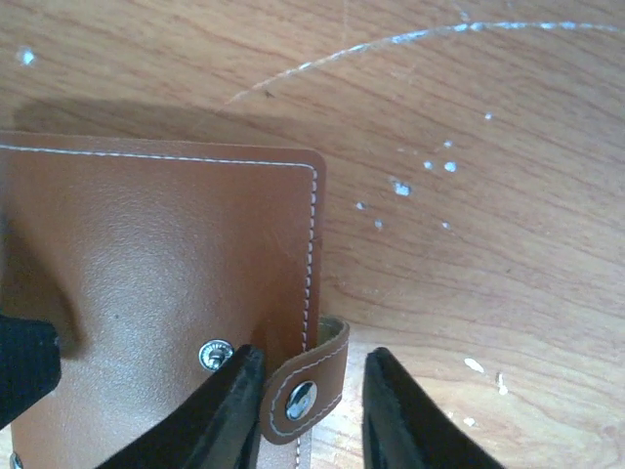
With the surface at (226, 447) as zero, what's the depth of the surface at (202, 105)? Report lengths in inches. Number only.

1.4

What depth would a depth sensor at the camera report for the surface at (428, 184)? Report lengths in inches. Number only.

4.3

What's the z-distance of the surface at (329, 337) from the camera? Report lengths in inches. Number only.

4.1

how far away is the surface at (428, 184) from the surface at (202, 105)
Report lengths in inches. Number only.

2.6

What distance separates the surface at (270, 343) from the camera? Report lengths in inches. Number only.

3.7

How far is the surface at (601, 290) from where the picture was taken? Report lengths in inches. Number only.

4.8

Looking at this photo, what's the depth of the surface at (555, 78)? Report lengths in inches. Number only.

4.2

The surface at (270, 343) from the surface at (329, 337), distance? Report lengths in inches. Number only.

0.7

